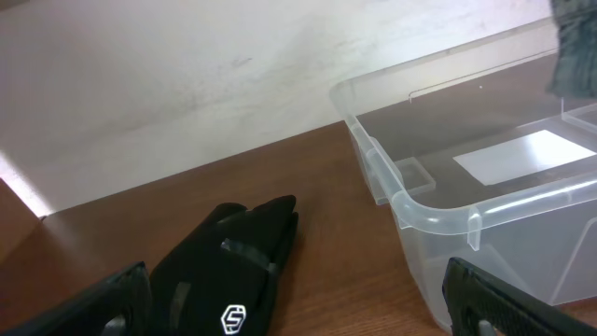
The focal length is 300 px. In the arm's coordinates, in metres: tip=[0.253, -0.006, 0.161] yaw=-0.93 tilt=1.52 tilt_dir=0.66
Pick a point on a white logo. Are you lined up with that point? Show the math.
White logo: at (235, 313)
Spot straight below the gripper: below the picture
Error right in the picture ≈ -0.092 m
Error up in the picture ≈ 0.091 m
Picture right, in the arm's axes = (cos(yaw), sin(yaw)) = (cos(-0.93), sin(-0.93)) = (0.598, -0.802)
Picture up, in the arm's axes = (-sin(yaw), cos(yaw)) = (0.802, 0.598)
Move = error right × picture right + error up × picture up = -0.092 × (0.598, -0.802) + 0.091 × (0.802, 0.598) = (0.018, 0.128) m
New position = tip + move = (0.253, -0.006) + (0.018, 0.128) = (0.271, 0.122) m
Distance to move = √(0.018² + 0.128²) = 0.129 m
Lined up (within 0.02 m)? 0.129 ≥ 0.02, so no
